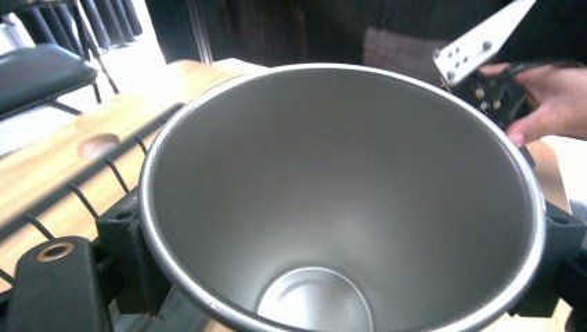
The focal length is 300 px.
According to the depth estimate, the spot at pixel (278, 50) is 5 feet from the camera.
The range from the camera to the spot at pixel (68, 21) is 6 feet.
